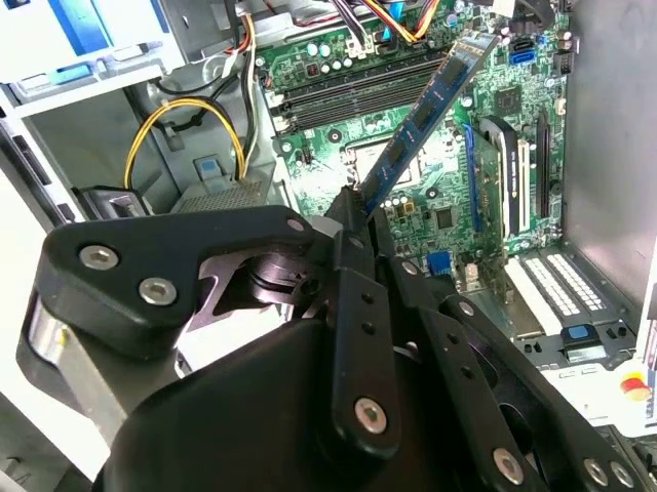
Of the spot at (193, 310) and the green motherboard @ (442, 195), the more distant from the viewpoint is the green motherboard @ (442, 195).
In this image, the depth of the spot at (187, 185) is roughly 38.6 cm.
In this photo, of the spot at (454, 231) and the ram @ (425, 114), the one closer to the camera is the ram @ (425, 114).
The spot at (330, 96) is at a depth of 33.0 cm.
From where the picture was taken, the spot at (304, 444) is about 6.2 cm away.
